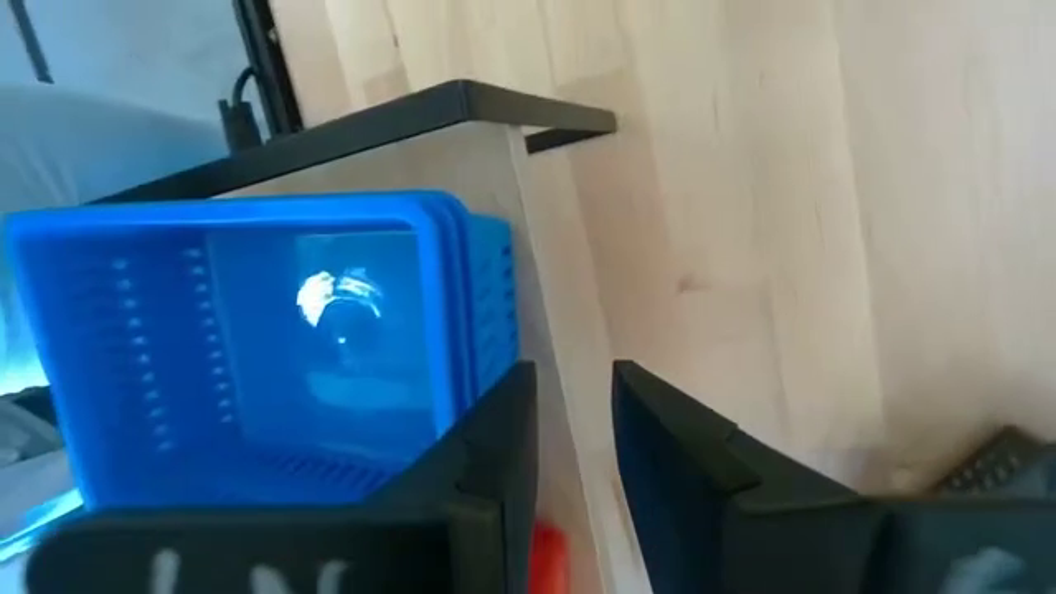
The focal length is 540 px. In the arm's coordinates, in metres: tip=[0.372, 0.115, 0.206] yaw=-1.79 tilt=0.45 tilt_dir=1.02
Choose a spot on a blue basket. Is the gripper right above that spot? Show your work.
Blue basket: at (276, 332)
Spot straight below the gripper: (706, 253)
Offset right in the image: about -0.141 m
Offset up in the image: about -0.018 m
Image right, in the arm's axes = (cos(yaw), sin(yaw)) = (cos(-1.79), sin(-1.79)) = (-0.217, -0.976)
Image up, in the arm's axes = (-sin(yaw), cos(yaw)) = (0.976, -0.217)
Move = offset right * image right + offset up * image up = -0.141 * (-0.217, -0.976) + (-0.018) * (0.976, -0.217) = (0.013, 0.142) m
Goal = tip + move = (0.372, 0.115) + (0.013, 0.142) = (0.385, 0.257) m
Length of the move = sqrt(0.013^2 + 0.142^2) = 0.143 m
Lined up (within 0.02 m)? 0.143 >= 0.02, so no
